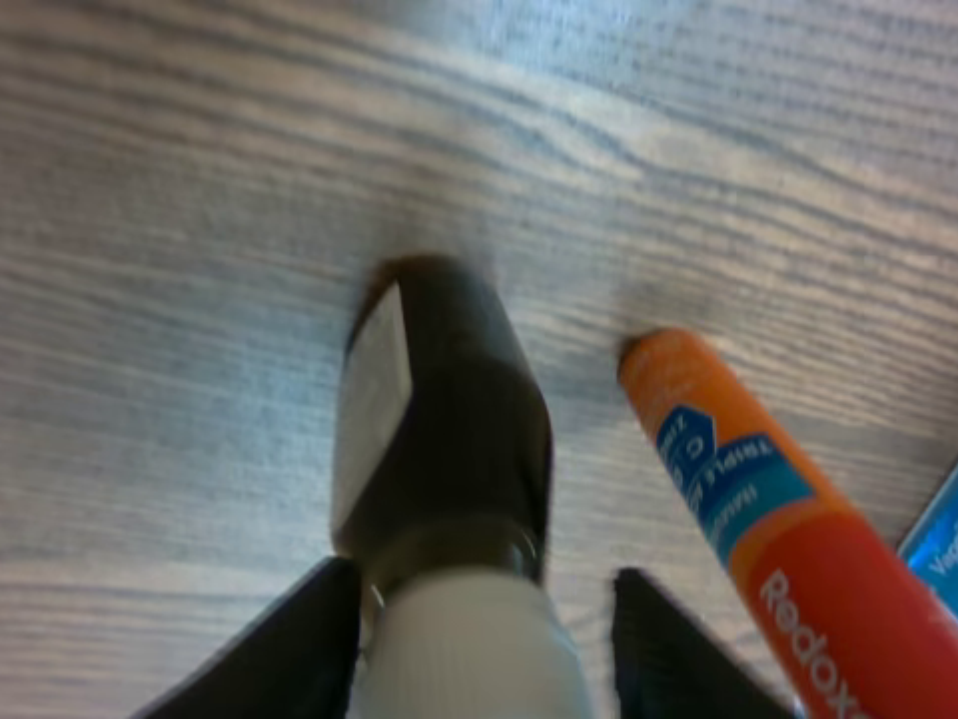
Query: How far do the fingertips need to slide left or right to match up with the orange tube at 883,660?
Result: In the left-right direction, the orange tube at 883,660 is displaced from the claw by 5.9 cm right.
